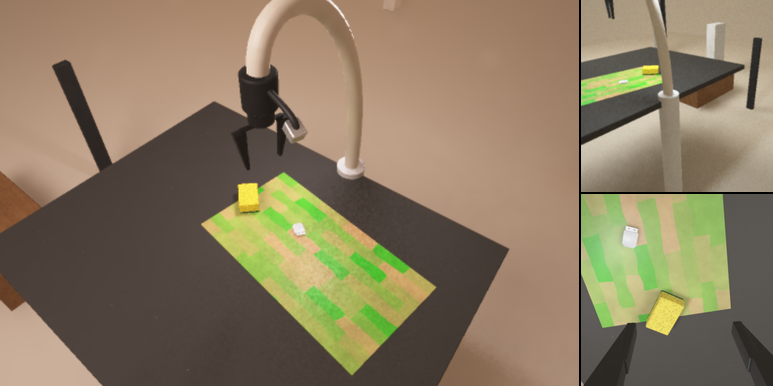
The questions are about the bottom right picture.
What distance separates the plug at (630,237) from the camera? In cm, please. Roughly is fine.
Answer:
43 cm
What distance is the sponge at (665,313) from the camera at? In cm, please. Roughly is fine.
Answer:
48 cm
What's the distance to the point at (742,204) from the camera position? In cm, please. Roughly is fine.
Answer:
42 cm
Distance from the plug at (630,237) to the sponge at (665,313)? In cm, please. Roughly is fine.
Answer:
18 cm
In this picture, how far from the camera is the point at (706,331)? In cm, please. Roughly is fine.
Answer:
55 cm
